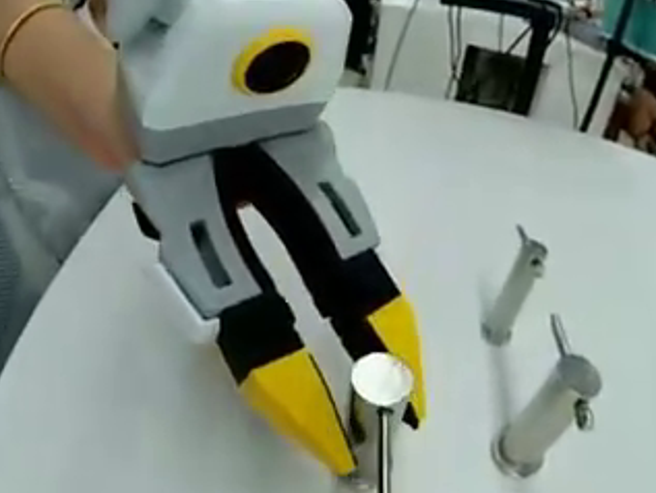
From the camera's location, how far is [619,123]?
180.7cm

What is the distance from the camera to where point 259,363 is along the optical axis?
0.132 meters

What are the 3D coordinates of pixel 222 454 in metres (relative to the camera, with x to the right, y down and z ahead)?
(-0.047, 0.086, 0.168)

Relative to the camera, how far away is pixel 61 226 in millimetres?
299

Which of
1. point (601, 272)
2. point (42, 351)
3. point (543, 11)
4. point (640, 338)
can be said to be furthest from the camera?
point (543, 11)

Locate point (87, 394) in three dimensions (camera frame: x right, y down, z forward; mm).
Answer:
(-121, 66, 186)

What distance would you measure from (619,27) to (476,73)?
0.764 metres

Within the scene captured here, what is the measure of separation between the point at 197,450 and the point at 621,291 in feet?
0.987

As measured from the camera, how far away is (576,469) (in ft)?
0.538

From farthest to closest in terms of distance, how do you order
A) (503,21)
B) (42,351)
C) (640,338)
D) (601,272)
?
(503,21), (601,272), (640,338), (42,351)

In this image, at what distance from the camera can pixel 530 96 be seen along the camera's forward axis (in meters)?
0.777

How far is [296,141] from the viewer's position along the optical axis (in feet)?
0.585

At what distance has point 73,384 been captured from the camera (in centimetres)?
19.0

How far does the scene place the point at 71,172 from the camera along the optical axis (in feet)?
1.033

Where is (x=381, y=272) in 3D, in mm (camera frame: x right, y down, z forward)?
(21, 10, 168)

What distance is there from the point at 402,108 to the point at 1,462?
0.512 m

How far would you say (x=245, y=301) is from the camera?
0.140 metres

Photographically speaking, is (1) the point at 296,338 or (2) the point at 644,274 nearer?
(1) the point at 296,338

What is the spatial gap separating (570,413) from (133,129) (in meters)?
0.185

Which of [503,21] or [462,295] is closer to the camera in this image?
[462,295]

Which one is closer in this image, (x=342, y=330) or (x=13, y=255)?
(x=342, y=330)

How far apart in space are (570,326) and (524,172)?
21.1 centimetres

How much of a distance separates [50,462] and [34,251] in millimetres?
174
